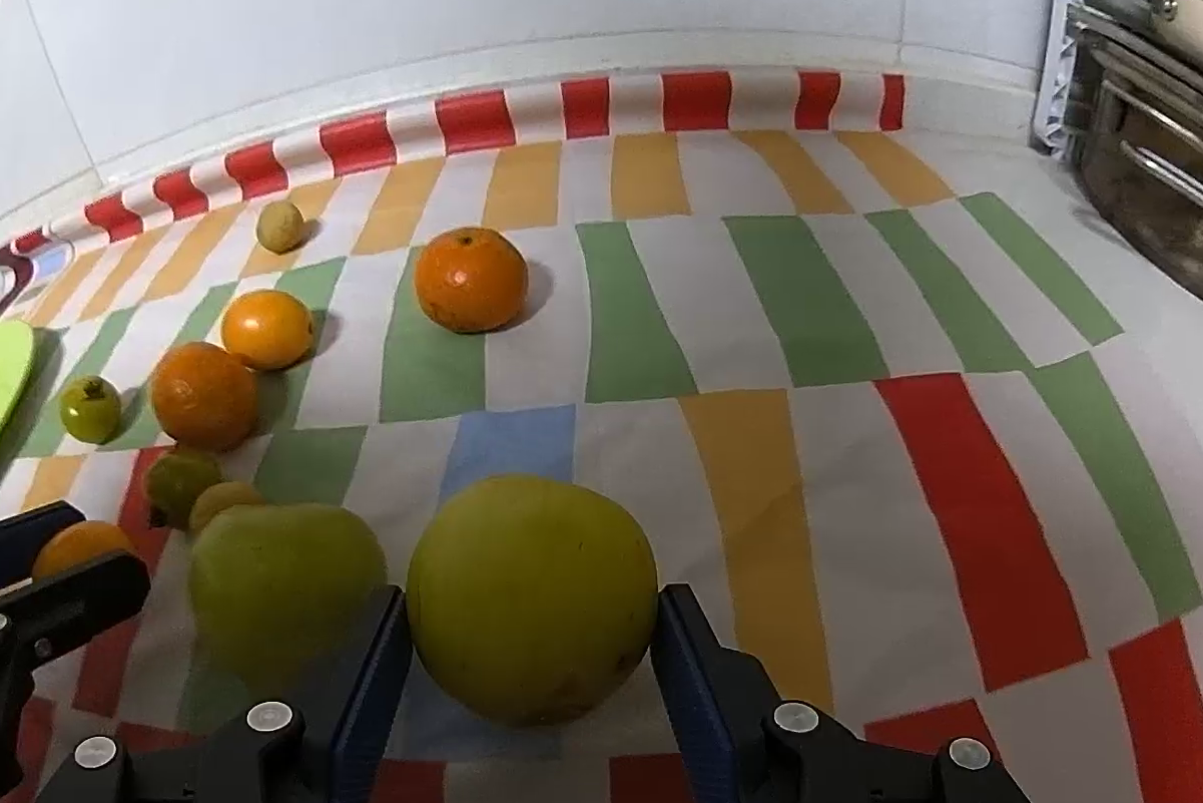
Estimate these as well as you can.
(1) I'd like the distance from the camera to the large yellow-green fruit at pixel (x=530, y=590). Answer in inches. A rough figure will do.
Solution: 4 in
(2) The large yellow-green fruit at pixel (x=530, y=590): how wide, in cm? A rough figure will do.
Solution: 5 cm
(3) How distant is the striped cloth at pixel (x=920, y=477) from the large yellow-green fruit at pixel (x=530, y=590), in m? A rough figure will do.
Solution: 0.13 m
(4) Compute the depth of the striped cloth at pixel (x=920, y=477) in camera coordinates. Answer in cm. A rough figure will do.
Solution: 16 cm
